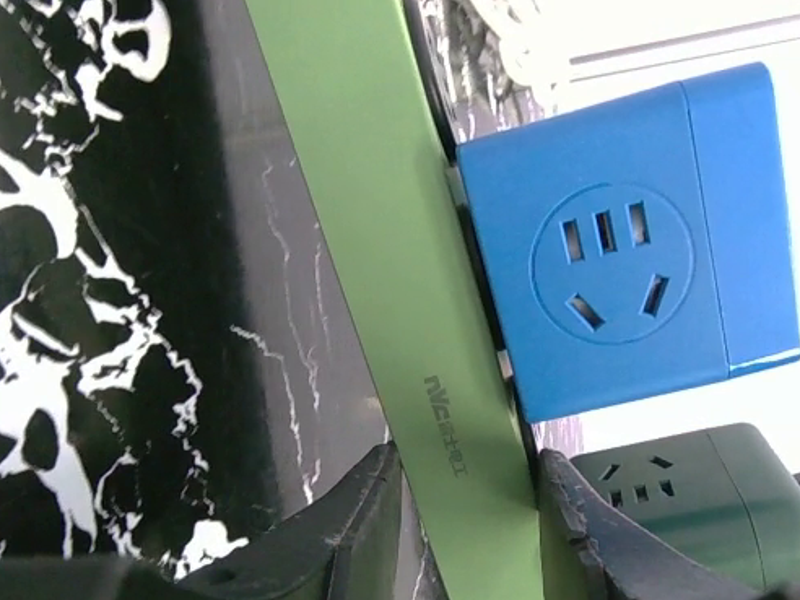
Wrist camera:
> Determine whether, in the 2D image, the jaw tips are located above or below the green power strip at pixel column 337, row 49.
below
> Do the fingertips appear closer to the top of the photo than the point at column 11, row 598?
yes
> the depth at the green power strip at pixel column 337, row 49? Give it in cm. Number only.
11.5
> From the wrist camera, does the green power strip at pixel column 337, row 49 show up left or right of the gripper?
left
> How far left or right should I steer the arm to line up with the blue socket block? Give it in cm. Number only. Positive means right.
3.0
